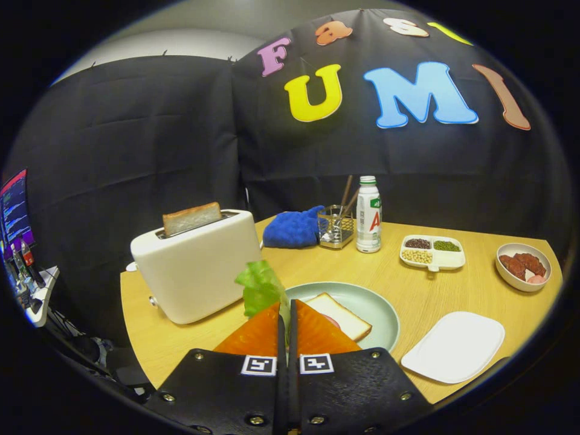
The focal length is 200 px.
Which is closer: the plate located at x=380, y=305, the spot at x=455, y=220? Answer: The plate located at x=380, y=305
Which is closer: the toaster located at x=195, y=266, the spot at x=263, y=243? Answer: The toaster located at x=195, y=266
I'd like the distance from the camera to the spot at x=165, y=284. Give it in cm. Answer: 22.6 cm
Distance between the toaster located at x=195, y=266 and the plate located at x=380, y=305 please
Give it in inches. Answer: 11.1 in
